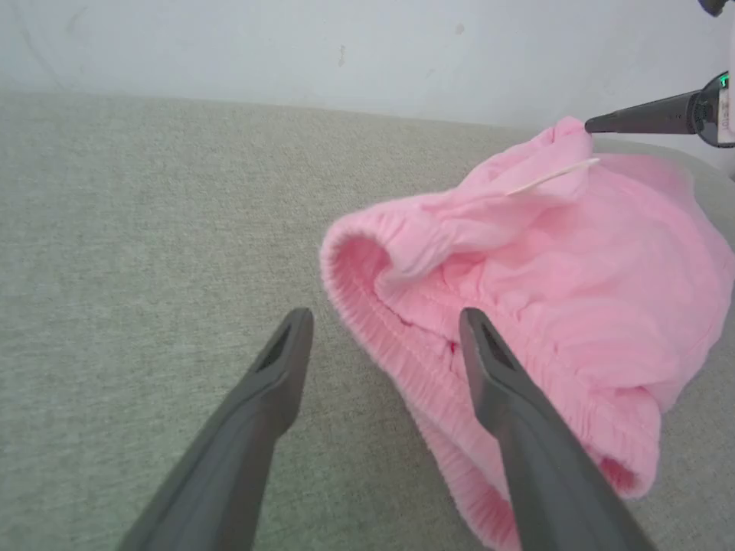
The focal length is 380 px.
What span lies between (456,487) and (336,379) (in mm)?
52

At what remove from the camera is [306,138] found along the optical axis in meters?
0.25

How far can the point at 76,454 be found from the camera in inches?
4.24

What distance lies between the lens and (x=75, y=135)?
0.20 m

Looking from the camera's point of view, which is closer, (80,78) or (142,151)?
(142,151)

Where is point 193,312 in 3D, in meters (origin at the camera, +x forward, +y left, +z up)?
(0.142, 0.063, -0.013)

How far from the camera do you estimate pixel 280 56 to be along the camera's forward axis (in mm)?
373

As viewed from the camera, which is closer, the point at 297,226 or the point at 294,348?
the point at 294,348

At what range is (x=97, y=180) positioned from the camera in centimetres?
18.2

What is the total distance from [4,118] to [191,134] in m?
0.09

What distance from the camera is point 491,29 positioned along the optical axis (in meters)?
0.40

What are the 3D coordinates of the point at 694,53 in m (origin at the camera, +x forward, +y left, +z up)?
(0.474, -0.461, 0.315)

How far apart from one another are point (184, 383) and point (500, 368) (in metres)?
0.10

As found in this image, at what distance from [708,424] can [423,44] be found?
40.6 cm

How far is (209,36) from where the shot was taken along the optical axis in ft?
1.13

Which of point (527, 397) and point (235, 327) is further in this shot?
point (235, 327)

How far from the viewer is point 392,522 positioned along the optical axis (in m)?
0.11
